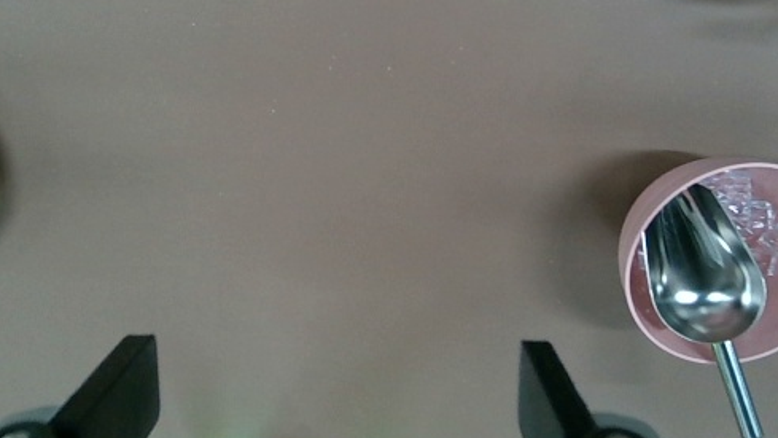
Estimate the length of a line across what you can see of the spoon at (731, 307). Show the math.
Actual size: about 8.2 cm
Edges: (685, 336), (764, 288)
Apparent size = sqrt((764 - 685)^2 + (336 - 288)^2) = 92 px
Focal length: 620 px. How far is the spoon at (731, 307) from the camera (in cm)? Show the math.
Distance from the camera = focal length * actual size / apparent size = 620 * 8.2 / 92 = 55.3 cm
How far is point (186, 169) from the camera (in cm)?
61.2
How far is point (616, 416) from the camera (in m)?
0.698
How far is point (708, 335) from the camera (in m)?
0.555
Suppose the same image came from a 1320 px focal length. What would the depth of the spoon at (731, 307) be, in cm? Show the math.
Distance from the camera = focal length * actual size / apparent size = 1320 * 8.2 / 92 = 117.7 cm
